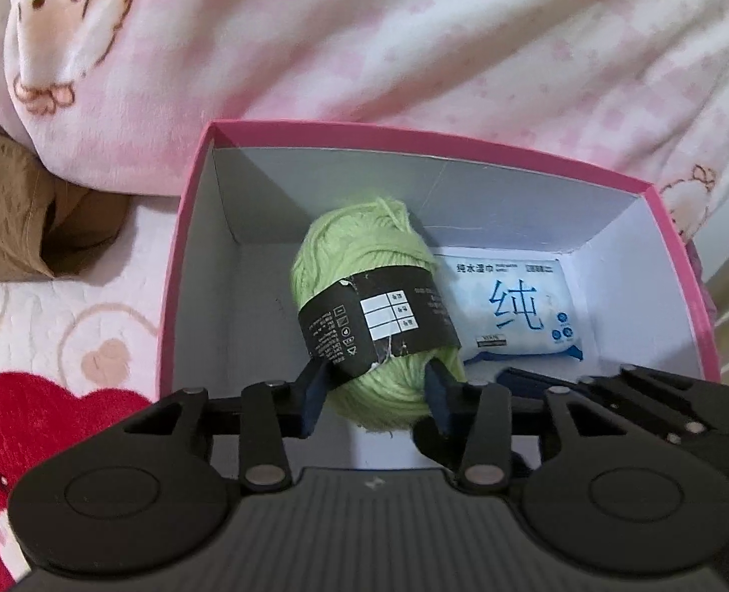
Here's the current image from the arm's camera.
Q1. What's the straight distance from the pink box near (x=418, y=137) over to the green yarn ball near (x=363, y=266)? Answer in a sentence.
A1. The vector from the pink box near (x=418, y=137) to the green yarn ball near (x=363, y=266) has a length of 66 mm.

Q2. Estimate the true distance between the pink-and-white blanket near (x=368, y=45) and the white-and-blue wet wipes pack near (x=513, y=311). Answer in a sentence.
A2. Going straight from the pink-and-white blanket near (x=368, y=45) to the white-and-blue wet wipes pack near (x=513, y=311) covers 186 mm.

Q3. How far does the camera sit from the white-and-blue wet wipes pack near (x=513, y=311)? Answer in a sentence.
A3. The range from the camera to the white-and-blue wet wipes pack near (x=513, y=311) is 238 mm.

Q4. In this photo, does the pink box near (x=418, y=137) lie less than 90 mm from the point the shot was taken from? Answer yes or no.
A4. No

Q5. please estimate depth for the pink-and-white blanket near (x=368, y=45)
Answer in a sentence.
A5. The camera is separated from the pink-and-white blanket near (x=368, y=45) by 154 mm.

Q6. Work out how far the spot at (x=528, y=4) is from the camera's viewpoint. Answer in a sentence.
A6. In camera coordinates, the spot at (x=528, y=4) has a depth of 135 mm.

